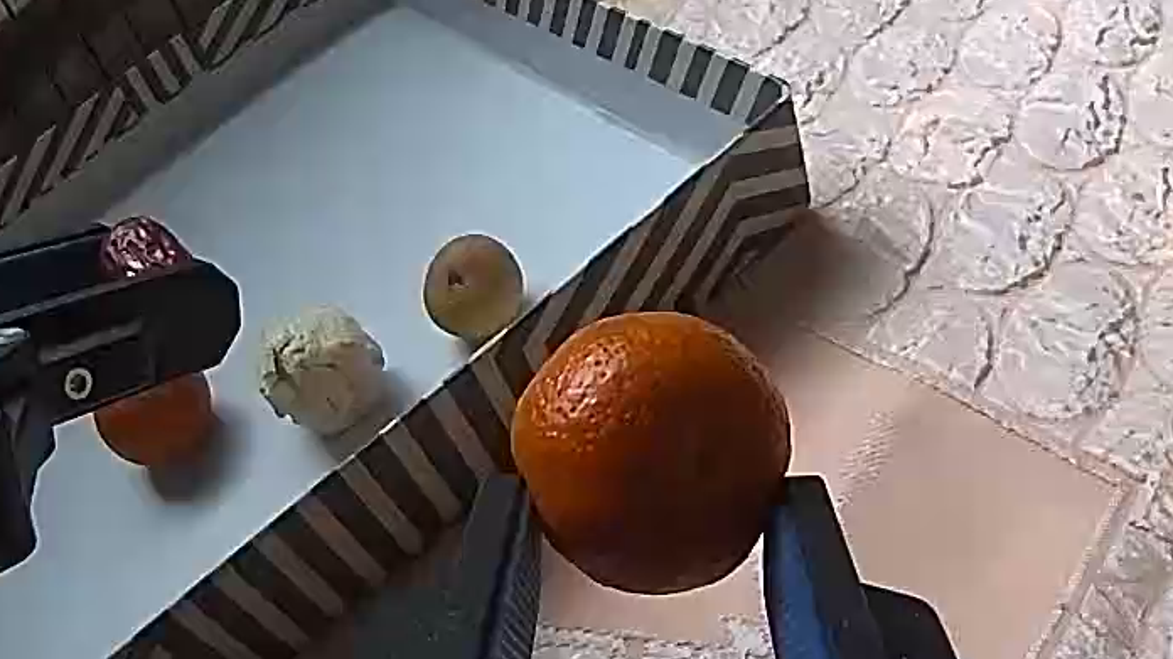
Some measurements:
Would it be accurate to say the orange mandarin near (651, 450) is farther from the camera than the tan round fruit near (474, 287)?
no

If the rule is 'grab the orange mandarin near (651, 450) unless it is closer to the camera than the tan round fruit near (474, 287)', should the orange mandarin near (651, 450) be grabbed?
no

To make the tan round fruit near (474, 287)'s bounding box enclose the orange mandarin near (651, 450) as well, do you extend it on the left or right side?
right

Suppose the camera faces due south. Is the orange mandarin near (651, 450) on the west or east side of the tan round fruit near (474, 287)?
west

